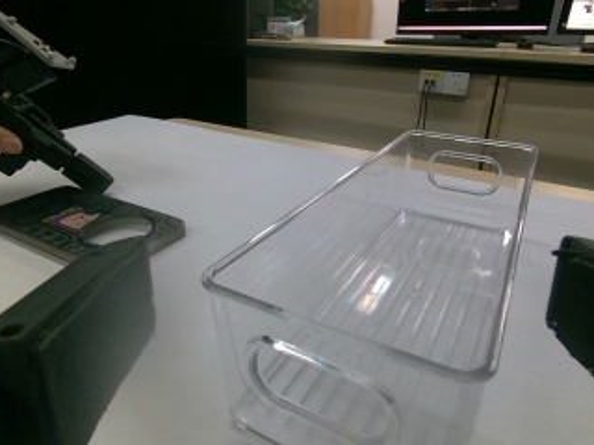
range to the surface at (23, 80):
13.5 inches
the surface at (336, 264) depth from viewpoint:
9.9 inches
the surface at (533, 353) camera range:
8.1 inches
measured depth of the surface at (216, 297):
5.6 inches
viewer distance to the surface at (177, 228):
12.5 inches
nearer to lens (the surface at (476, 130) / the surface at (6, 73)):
the surface at (6, 73)
